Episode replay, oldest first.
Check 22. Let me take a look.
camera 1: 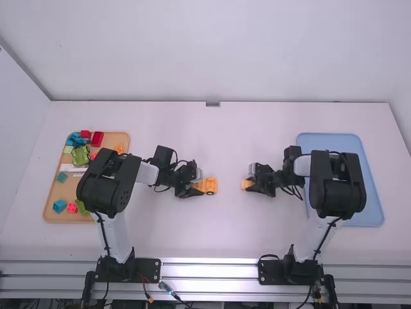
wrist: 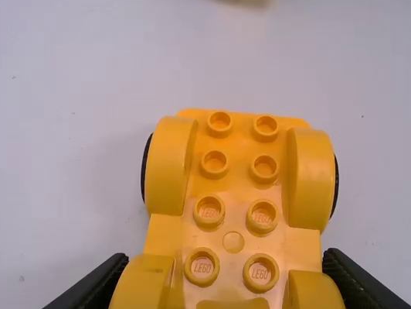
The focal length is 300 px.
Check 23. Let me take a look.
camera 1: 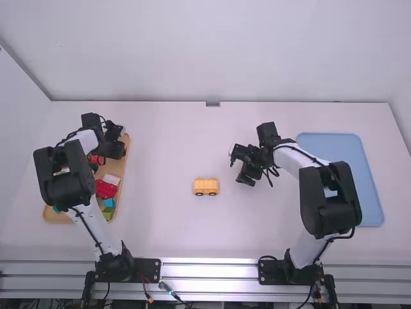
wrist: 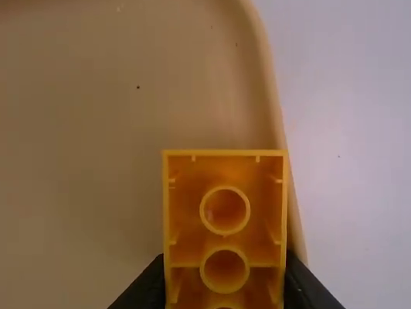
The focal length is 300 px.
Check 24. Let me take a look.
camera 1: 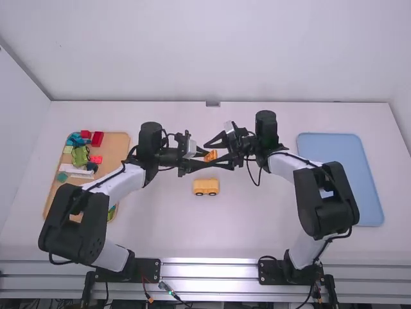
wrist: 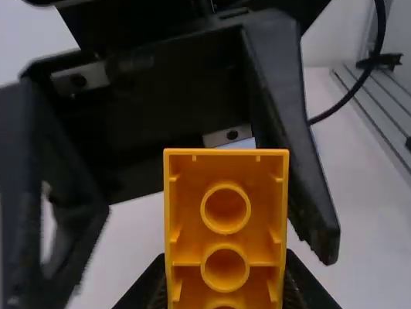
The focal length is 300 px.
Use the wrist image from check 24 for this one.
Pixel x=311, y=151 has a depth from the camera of 7.8 cm.
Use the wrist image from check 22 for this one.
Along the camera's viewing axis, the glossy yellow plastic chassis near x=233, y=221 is 8.5 cm out.
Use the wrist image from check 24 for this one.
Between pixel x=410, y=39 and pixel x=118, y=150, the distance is 87.3 cm.
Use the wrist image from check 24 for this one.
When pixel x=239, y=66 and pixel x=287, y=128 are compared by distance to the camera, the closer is pixel x=287, y=128.
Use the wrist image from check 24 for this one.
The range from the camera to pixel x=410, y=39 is 73.5 cm.
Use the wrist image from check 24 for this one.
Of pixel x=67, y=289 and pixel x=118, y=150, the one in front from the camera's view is pixel x=67, y=289.
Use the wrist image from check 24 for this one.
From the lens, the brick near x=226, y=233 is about 7.8 cm away.
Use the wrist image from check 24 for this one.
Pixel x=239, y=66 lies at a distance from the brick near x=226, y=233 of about 7.0 cm.
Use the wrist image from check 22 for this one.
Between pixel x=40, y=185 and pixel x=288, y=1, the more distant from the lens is pixel x=288, y=1.
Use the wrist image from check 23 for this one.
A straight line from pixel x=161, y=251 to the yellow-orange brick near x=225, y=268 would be 2.8 cm long.
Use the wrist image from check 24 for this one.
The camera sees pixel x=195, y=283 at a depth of 8.4 cm.
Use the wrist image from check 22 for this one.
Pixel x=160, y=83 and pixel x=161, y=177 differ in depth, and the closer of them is pixel x=161, y=177.
